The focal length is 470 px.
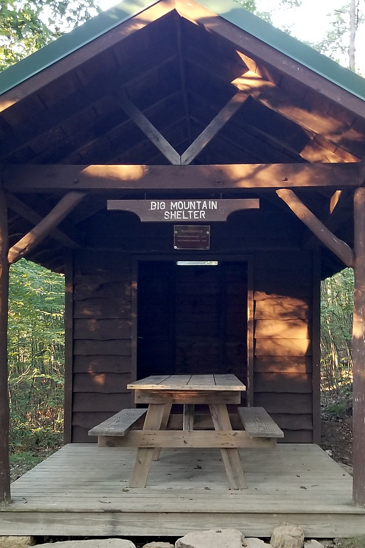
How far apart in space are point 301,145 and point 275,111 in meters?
0.51

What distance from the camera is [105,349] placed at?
20.5 ft

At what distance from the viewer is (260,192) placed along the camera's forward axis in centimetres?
404

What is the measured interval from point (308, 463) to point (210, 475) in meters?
1.20

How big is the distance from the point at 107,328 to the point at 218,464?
230cm

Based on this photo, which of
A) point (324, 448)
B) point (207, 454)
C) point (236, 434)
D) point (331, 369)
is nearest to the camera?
point (236, 434)

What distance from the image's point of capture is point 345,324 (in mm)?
12922

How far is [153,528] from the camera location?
352 centimetres

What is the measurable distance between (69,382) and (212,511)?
3.20 m

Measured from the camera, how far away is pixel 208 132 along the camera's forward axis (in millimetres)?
3928

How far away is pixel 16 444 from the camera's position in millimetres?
9359

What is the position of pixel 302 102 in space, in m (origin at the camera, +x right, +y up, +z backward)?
(0.95, 1.36, -3.70)

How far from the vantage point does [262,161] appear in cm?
520

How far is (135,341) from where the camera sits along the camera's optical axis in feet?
20.2

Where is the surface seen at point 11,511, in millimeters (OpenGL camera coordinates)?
(-1318, -1829, -3580)

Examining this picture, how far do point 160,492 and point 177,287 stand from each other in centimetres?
486

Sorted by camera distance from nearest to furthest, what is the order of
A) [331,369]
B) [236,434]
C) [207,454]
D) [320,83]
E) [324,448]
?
[320,83]
[236,434]
[207,454]
[324,448]
[331,369]

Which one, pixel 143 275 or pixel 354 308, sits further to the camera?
pixel 143 275

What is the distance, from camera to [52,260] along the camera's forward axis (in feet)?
23.2

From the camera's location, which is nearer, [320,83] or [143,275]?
[320,83]

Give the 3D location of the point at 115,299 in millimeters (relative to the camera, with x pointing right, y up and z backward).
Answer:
(-897, -340, -6262)

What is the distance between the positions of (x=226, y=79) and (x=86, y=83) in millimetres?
1198

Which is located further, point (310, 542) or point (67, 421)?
point (67, 421)
